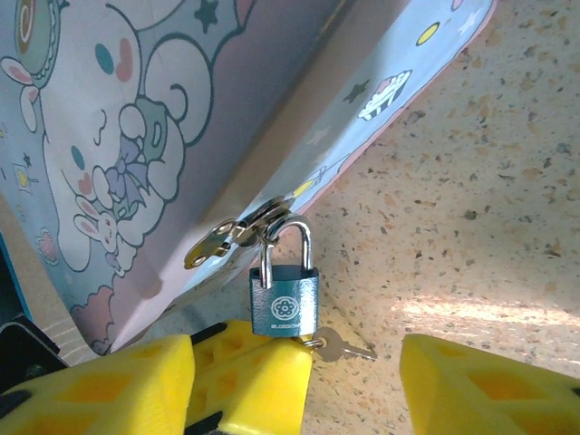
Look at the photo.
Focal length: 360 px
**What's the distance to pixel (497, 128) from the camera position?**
0.104 m

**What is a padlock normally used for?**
It is used to fasten something shut so that it can't be opened without unlocking it.

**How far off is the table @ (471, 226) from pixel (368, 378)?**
0.083 m

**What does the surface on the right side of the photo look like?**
Pale with small brownish speckles

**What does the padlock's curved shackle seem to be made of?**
It seems to be made of shiny metal.

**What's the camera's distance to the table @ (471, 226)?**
0.115 m

